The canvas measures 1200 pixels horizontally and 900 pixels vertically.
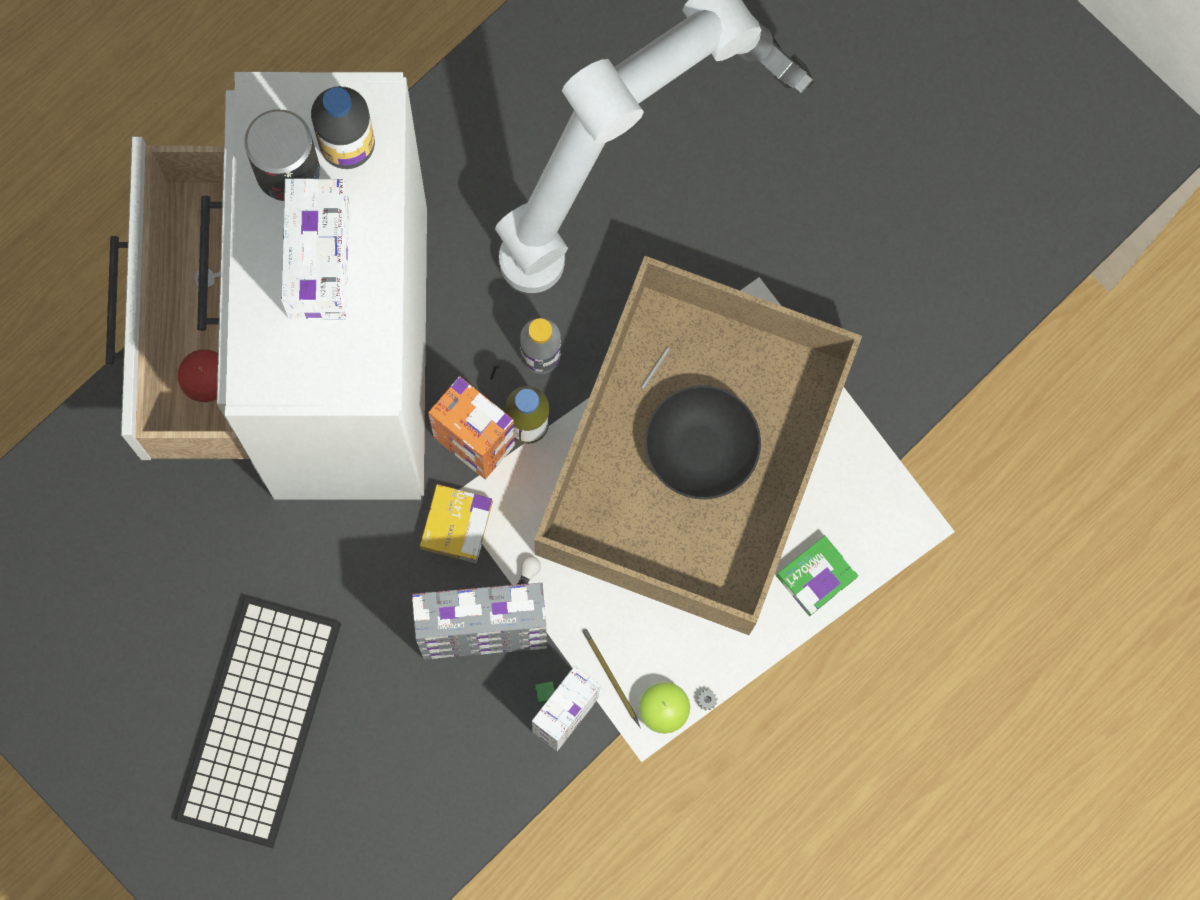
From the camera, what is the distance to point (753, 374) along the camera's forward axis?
3.33 m

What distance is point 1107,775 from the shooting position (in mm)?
3997

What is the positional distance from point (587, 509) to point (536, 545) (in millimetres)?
120

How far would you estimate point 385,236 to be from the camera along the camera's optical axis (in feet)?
9.30

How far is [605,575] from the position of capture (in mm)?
3226

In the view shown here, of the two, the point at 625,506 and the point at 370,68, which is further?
the point at 370,68

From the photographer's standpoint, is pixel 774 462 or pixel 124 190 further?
pixel 124 190

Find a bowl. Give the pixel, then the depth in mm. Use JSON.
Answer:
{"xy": [702, 442], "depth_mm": 3308}

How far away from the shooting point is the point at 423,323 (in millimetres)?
3281

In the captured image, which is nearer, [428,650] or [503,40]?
[428,650]

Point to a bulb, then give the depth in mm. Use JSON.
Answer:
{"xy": [529, 569], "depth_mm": 3251}

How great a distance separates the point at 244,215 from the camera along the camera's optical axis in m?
2.83

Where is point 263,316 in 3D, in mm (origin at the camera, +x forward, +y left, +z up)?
(2812, 379, 150)

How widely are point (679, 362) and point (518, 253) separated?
274mm

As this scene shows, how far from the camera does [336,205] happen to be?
2.75 m

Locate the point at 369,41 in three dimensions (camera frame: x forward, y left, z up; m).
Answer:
(4.223, 0.390, 0.691)

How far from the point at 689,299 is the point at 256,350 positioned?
28.98 inches

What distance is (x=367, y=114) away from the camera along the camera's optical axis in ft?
9.04

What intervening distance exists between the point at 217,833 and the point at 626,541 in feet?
2.13
